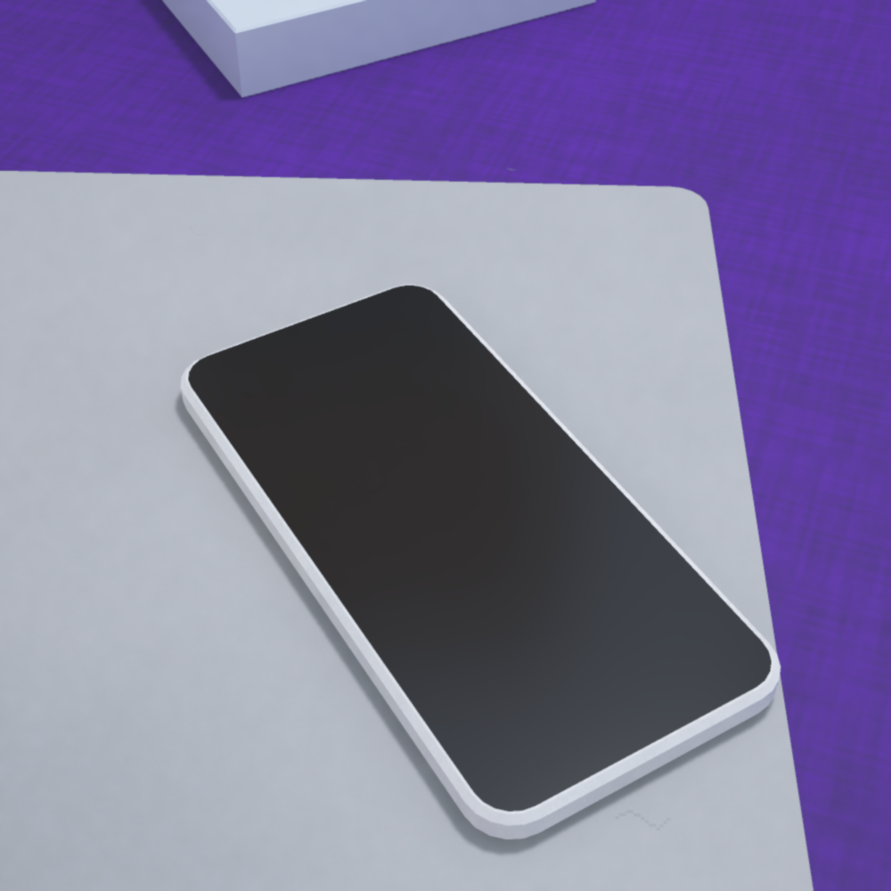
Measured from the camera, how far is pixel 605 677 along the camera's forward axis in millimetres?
292

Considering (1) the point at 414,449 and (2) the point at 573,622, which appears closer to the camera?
(2) the point at 573,622

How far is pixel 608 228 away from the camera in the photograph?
414 millimetres

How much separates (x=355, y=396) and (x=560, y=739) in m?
0.11

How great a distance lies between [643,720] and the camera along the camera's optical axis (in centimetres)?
28.5

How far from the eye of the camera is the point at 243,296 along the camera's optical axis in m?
0.39

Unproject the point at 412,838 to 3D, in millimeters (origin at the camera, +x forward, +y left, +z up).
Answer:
(276, 6, -75)

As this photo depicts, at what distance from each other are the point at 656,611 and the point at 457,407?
0.07 m

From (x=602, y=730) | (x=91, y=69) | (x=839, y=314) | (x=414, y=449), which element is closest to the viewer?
(x=602, y=730)

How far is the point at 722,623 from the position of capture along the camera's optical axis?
0.30m

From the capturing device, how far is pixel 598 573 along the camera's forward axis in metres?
0.31

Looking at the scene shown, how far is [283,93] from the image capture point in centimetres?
46.7

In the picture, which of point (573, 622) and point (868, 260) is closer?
point (573, 622)

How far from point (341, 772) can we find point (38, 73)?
28.8 centimetres

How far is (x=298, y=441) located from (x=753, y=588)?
109 mm

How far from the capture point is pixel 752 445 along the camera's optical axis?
352 mm

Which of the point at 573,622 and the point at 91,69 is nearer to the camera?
the point at 573,622

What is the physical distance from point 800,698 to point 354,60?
0.889 feet

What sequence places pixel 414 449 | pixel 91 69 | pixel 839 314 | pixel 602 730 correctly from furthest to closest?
pixel 91 69
pixel 839 314
pixel 414 449
pixel 602 730

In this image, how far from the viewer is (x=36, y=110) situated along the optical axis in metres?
0.46

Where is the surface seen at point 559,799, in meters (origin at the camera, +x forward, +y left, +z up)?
(0.273, -0.022, -0.067)

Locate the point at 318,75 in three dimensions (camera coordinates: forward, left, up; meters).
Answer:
(0.472, 0.041, 0.120)
